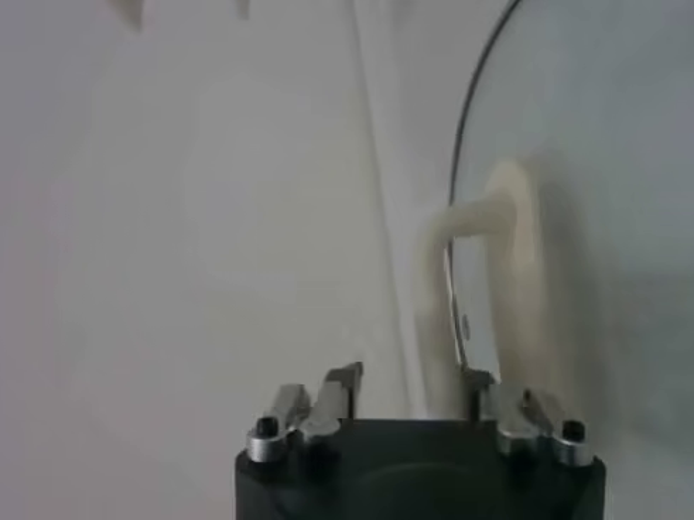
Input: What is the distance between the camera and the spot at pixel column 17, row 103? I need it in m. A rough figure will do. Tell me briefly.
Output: The spot at pixel column 17, row 103 lies at roughly 0.52 m from the camera.
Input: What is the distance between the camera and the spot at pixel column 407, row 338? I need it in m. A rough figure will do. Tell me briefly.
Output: The spot at pixel column 407, row 338 lies at roughly 0.51 m from the camera.
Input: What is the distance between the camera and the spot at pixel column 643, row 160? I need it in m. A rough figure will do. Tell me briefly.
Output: The spot at pixel column 643, row 160 lies at roughly 0.15 m from the camera.
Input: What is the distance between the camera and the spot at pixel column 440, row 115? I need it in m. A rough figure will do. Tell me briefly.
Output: The spot at pixel column 440, row 115 lies at roughly 0.33 m from the camera.
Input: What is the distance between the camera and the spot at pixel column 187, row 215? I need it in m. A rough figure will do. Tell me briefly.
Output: The spot at pixel column 187, row 215 lies at roughly 0.53 m from the camera.
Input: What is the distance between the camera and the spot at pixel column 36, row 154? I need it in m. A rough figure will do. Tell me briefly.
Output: The spot at pixel column 36, row 154 lies at roughly 0.52 m from the camera.
